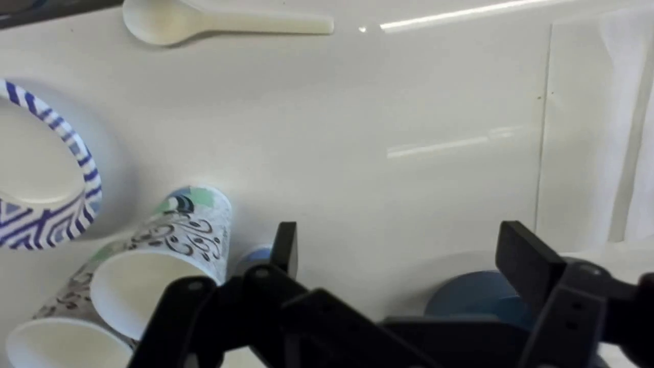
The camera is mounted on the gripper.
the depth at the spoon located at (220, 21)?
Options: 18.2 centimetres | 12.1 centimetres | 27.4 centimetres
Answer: 27.4 centimetres
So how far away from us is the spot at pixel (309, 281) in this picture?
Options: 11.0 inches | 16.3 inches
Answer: 16.3 inches
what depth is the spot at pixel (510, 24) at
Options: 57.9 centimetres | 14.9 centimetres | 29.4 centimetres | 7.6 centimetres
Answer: 29.4 centimetres
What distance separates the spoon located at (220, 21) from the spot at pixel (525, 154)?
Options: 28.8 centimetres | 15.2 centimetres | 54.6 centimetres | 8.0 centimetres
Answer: 28.8 centimetres
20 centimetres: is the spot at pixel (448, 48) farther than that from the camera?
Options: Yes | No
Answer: Yes
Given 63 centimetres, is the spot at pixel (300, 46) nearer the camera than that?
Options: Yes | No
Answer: Yes
